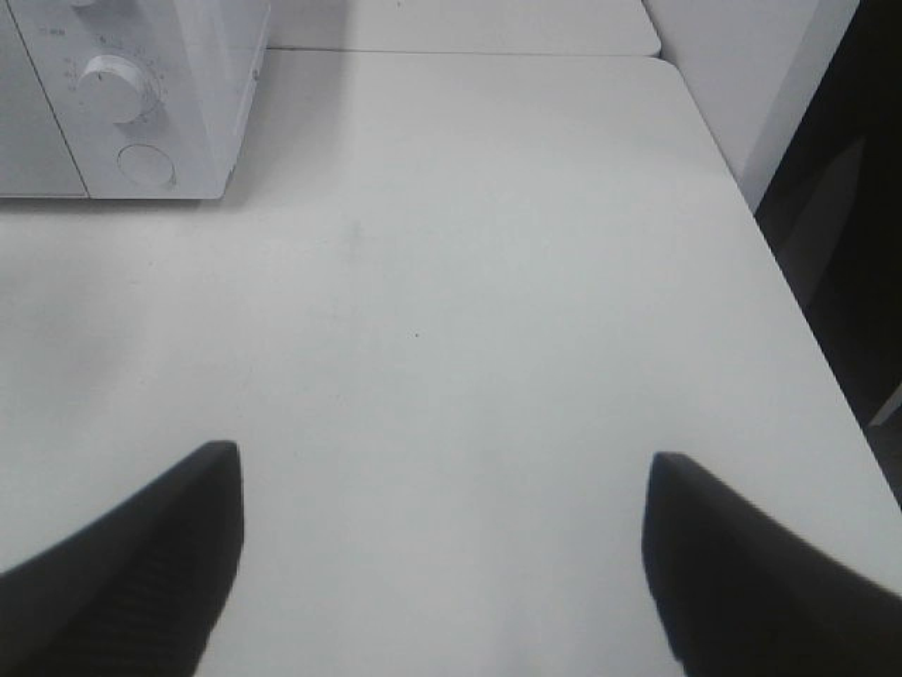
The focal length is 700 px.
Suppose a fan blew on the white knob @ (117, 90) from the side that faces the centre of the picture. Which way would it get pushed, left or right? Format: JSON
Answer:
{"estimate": "left"}
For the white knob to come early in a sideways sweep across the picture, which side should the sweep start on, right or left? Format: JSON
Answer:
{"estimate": "left"}
